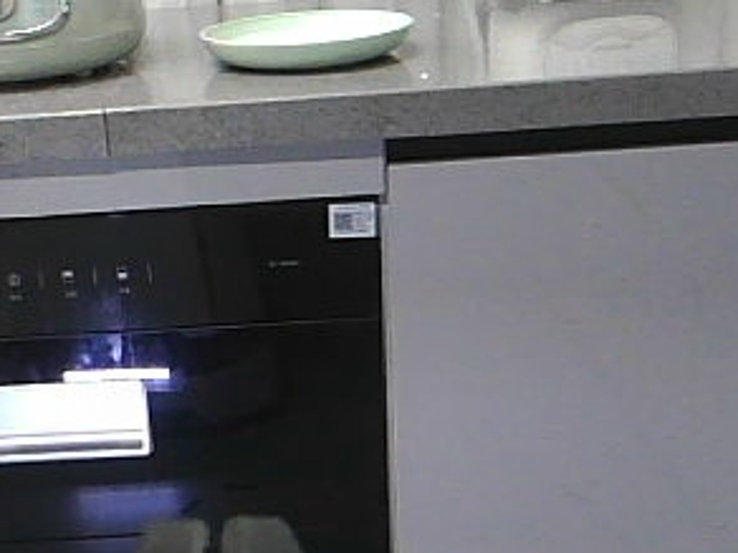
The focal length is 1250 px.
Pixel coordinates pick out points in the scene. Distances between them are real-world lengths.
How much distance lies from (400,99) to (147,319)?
299mm

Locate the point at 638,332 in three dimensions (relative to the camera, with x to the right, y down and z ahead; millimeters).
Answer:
(235, 50, 1148)

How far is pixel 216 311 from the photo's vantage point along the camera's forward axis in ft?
3.637

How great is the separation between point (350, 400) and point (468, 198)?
218mm

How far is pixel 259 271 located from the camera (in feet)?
3.604

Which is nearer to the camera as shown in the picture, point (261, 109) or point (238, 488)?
point (261, 109)

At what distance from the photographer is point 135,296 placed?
1.092 meters

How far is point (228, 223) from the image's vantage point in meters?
1.081

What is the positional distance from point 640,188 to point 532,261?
0.114 m

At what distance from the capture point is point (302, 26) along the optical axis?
1.236m

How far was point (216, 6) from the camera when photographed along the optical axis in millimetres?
1593

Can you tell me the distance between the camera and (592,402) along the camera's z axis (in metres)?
1.173

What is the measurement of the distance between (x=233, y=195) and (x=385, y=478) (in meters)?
0.312

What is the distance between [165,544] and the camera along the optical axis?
106mm

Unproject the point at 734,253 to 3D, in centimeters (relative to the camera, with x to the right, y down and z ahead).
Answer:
(29.8, -1.8, 108.3)

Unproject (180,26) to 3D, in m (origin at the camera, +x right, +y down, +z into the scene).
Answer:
(-0.228, -0.304, 1.512)

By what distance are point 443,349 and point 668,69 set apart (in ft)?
0.996

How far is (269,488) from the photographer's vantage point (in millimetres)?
1171

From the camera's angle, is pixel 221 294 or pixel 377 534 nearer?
pixel 221 294

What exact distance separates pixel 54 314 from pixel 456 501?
1.362 ft
